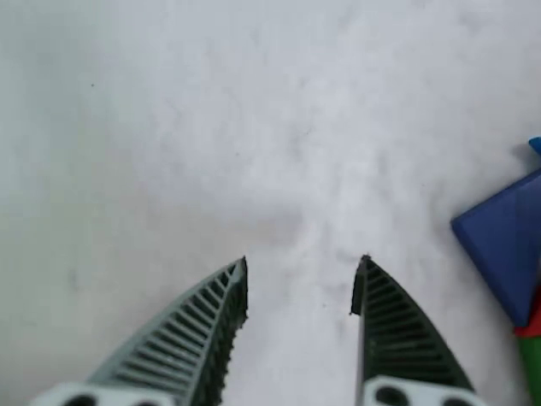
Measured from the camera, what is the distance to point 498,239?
0.483 feet

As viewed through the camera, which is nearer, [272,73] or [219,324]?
[219,324]

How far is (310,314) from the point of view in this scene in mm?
152

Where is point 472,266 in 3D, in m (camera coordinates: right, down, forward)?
(0.079, 0.025, 0.152)

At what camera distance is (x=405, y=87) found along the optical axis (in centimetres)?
15.9

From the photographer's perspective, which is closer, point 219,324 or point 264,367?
point 219,324

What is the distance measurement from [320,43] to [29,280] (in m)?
0.154

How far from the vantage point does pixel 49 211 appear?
159mm

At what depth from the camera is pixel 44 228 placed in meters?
0.159

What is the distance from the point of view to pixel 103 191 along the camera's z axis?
159 mm

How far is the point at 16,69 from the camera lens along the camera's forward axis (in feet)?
0.544

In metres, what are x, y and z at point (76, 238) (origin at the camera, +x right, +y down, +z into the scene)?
(-0.079, 0.015, 0.158)

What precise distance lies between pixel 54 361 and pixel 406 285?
14.3 cm

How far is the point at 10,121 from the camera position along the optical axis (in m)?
0.164

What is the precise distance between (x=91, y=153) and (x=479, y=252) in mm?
159

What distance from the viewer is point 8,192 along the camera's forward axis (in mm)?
161

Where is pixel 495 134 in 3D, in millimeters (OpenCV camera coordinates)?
(90, -27, 156)

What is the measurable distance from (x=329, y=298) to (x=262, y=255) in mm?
31

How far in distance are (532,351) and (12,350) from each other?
0.202 meters

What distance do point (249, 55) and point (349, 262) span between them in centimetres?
9.4

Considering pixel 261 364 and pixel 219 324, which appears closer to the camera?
pixel 219 324
